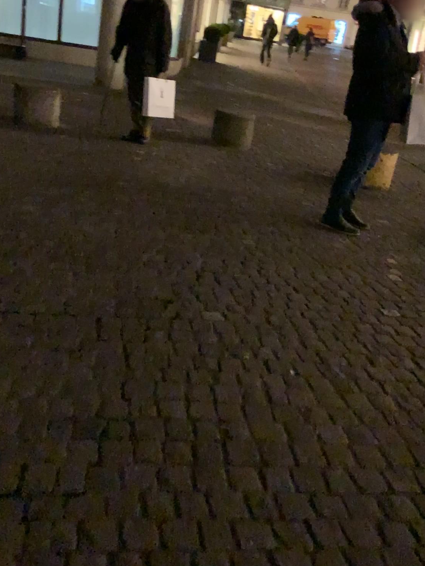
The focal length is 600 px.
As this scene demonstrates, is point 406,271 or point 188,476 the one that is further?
point 406,271

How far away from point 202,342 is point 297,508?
37.4 inches

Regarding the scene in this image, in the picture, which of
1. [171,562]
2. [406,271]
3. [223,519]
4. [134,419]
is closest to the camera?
[171,562]

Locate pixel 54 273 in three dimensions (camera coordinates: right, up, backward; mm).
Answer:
(-785, 46, -3004)

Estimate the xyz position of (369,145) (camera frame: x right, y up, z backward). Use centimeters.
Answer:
(110, 97, -419)

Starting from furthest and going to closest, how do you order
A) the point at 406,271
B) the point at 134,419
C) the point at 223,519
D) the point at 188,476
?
1. the point at 406,271
2. the point at 134,419
3. the point at 188,476
4. the point at 223,519

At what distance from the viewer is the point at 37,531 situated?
1536 mm

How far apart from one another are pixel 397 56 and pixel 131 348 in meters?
2.80

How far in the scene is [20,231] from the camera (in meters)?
3.50

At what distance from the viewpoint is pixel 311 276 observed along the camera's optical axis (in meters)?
3.51

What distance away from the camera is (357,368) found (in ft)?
8.43

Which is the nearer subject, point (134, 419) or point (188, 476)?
point (188, 476)

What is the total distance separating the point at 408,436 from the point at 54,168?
3.69 meters

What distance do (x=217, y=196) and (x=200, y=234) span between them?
951 millimetres

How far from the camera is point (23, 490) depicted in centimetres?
165

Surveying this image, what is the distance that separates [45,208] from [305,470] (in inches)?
106

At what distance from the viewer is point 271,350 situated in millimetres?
2595

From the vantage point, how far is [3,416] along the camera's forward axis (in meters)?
1.91

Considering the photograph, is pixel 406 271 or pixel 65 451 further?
pixel 406 271

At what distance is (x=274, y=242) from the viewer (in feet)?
13.0

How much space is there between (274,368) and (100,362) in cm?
70

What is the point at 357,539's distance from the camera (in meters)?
1.68

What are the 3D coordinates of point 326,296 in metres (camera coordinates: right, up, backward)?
(0.61, -0.07, -3.27)
